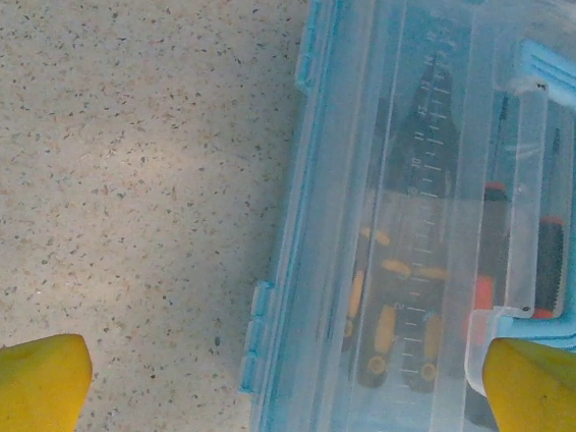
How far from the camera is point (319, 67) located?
194 millimetres

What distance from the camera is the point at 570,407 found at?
68 mm

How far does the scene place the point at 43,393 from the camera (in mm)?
77

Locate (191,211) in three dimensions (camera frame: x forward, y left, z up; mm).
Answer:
(245, 60, 3)

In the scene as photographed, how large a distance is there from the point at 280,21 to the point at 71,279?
0.706ft

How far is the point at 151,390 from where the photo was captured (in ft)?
0.743

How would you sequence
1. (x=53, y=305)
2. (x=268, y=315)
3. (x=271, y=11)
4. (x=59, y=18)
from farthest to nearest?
(x=271, y=11)
(x=59, y=18)
(x=53, y=305)
(x=268, y=315)

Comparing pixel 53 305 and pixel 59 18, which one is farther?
pixel 59 18

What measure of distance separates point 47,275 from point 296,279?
148mm

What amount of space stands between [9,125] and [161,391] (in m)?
0.179

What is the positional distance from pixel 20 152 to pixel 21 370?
7.85 inches

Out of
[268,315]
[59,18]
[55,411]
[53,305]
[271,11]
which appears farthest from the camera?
[271,11]

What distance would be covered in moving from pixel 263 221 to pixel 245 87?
0.090m

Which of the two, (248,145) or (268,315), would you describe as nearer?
(268,315)

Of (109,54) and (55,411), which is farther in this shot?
(109,54)

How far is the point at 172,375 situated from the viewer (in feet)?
0.756

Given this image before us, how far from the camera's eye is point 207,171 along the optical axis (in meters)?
0.250

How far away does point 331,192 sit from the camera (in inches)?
6.91

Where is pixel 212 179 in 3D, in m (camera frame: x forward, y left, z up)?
(0.250, 0.048, 0.023)

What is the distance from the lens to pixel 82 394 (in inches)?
3.59

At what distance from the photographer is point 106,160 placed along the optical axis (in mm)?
237

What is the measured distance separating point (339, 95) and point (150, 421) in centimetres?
20.6

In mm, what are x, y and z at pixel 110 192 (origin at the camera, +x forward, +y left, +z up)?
(235, 107, 14)
